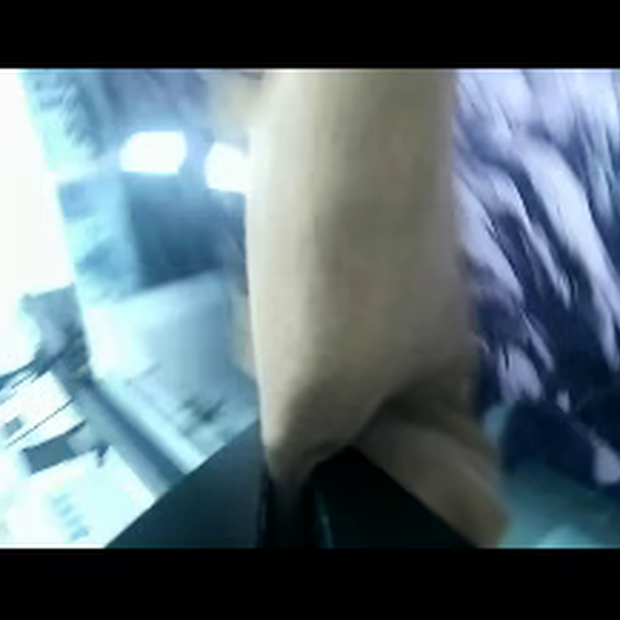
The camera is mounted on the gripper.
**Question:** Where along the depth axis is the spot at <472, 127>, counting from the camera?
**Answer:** 31.7 centimetres

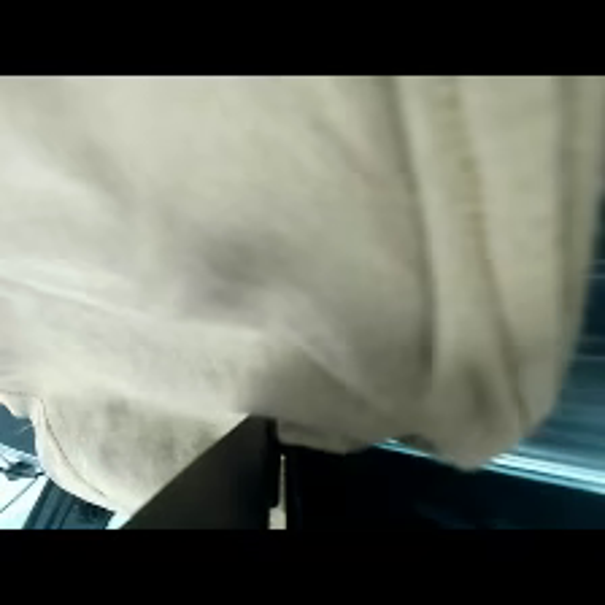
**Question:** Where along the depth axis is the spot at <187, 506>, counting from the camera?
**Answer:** 10.6 centimetres

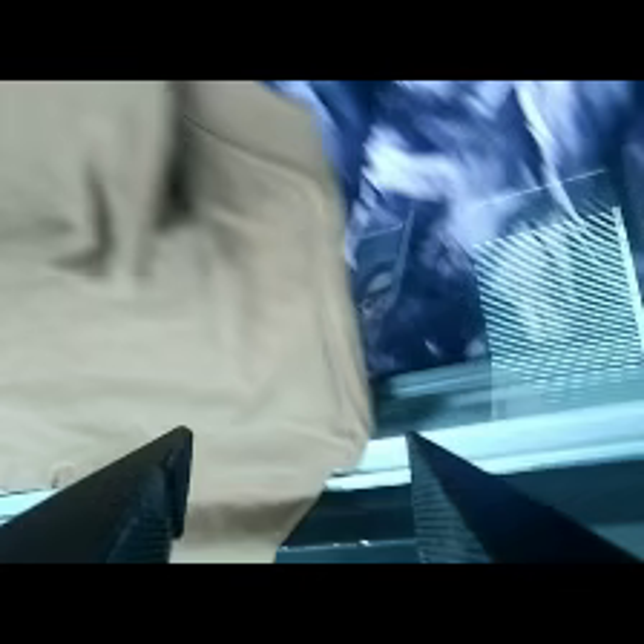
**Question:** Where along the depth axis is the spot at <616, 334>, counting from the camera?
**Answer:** 28.6 centimetres

